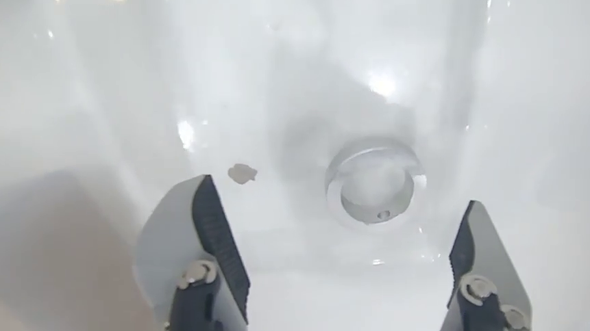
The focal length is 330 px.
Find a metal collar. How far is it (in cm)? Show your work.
Position in the image: (372, 184)
Endpoints: (325, 184), (425, 184)
Apparent size = 425 − 325 = 100 px
Real size ≈ 5.2 cm
Depth = focal length × real size / apparent size = 330 × 5.2 / 100 = 17.2 cm
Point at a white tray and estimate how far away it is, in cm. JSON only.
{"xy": [94, 45], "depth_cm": 13.0}
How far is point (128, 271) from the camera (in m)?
0.169
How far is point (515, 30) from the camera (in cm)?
13.9
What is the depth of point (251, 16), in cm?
13.0
